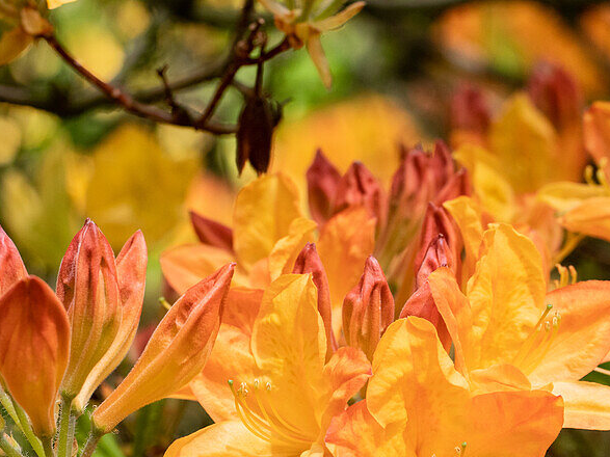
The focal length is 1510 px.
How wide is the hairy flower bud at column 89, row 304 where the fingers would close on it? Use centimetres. ~1.2 centimetres
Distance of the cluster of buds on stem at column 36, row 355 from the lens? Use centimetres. ~28.6 centimetres
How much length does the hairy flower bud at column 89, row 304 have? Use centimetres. ~3.7 centimetres
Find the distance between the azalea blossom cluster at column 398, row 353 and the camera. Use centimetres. ~30.2 centimetres
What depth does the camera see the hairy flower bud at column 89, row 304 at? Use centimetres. ~30.1 centimetres
